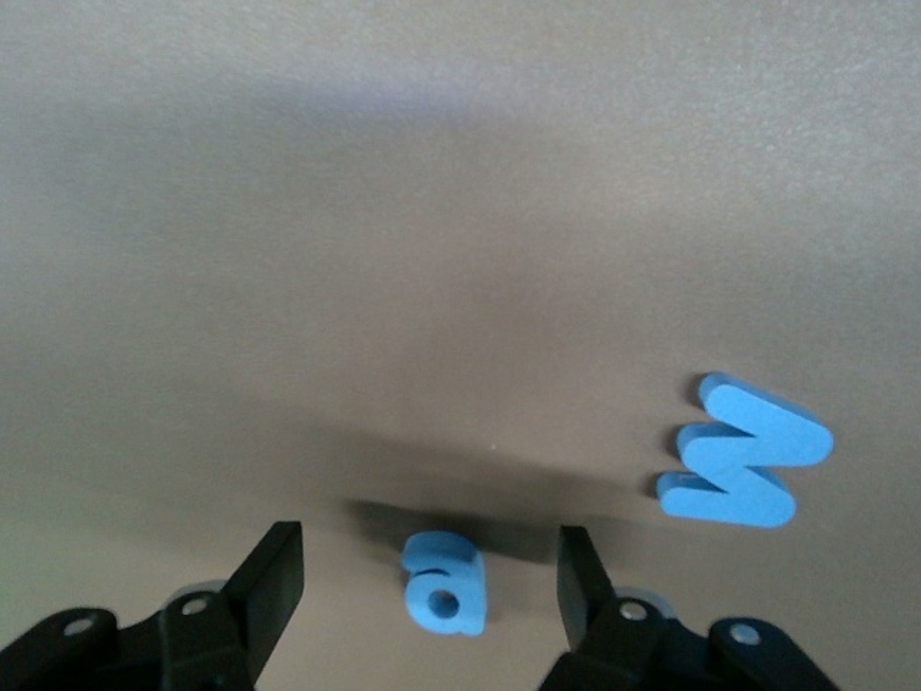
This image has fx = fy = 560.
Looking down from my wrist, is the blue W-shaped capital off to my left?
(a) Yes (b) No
b
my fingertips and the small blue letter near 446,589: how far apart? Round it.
1cm
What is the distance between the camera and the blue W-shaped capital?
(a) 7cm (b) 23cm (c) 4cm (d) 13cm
d
